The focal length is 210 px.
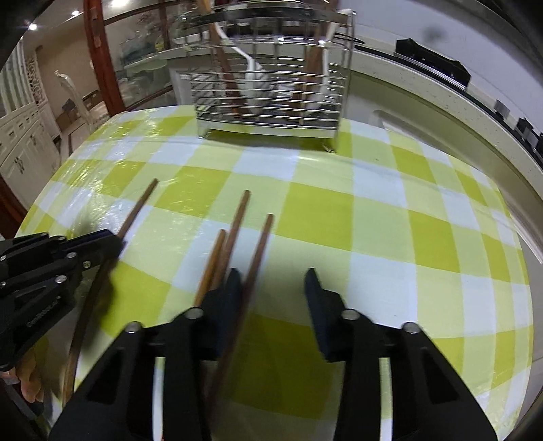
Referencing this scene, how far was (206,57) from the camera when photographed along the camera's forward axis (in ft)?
1.542

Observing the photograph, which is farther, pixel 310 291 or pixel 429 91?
pixel 429 91

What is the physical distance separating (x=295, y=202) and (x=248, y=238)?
4.9 centimetres

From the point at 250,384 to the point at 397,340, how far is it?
0.267 ft

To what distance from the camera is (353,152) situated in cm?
21.3

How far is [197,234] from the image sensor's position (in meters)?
0.150

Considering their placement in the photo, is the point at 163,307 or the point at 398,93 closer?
the point at 163,307

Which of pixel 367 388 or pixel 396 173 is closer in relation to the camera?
pixel 367 388

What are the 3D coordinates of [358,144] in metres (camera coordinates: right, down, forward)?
(0.102, -0.095, 0.223)

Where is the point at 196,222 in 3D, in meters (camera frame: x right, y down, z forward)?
(-0.060, -0.002, 0.157)

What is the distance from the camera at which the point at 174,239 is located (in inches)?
5.81

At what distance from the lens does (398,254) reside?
0.458 ft

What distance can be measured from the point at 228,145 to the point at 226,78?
0.076 metres

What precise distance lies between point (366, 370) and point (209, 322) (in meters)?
0.062

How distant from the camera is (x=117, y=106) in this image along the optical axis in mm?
636

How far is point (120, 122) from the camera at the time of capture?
0.299 metres

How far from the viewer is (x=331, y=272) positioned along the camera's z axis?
0.133 m
